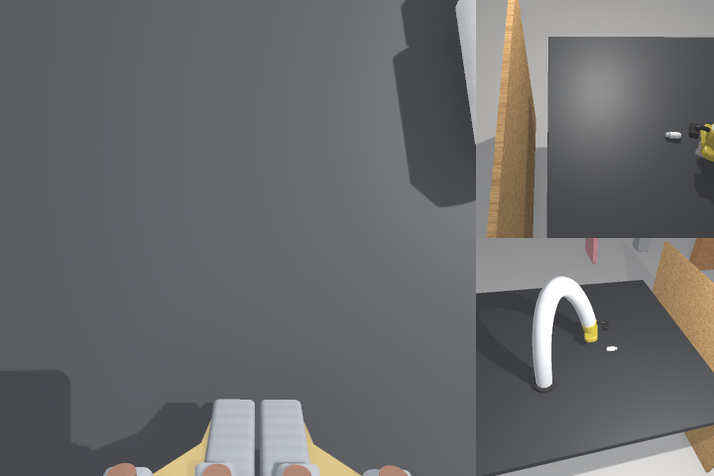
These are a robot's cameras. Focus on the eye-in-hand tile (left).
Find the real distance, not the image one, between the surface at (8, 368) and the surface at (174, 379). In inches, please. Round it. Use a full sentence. The surface at (8, 368) and the surface at (174, 379) sit about 2 in from each other.
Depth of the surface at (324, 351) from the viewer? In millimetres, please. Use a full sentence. The surface at (324, 351) is at a depth of 104 mm.
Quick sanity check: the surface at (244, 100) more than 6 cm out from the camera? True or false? True.
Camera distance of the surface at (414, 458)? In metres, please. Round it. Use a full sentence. Along the camera's viewing axis, the surface at (414, 458) is 0.10 m out.
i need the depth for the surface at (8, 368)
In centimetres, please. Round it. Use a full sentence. Along the camera's viewing axis, the surface at (8, 368) is 13 cm out.
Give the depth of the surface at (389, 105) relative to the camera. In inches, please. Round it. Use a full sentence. The surface at (389, 105) appears at a camera distance of 4 in.
